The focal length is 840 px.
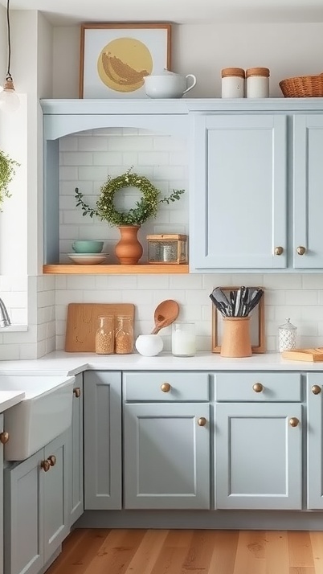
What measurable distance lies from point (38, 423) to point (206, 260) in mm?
1519

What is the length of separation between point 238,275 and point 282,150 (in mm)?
781

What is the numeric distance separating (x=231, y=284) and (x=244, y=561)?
1591 millimetres

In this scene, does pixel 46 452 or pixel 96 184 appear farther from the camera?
pixel 96 184

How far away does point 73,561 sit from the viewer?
152 inches

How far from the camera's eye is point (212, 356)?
15.0 ft

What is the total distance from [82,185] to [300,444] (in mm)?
1903

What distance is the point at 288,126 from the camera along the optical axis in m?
4.40

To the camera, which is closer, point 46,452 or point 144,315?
point 46,452

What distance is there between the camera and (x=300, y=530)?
14.3ft

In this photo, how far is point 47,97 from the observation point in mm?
4699

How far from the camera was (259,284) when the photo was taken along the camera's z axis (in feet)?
15.7

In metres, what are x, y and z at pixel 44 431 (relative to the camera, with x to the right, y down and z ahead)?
(-0.47, 0.58, 3.36)

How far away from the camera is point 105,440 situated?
4.30 metres

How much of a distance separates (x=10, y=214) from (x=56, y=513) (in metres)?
1.66

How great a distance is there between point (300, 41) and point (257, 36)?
24 centimetres

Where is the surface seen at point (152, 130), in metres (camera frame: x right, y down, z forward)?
(-0.05, -0.87, 4.66)

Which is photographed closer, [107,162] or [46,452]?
[46,452]

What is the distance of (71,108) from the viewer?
4.57 meters

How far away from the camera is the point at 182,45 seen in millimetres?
4733

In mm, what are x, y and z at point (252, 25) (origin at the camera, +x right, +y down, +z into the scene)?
(514, -1473, 4707)
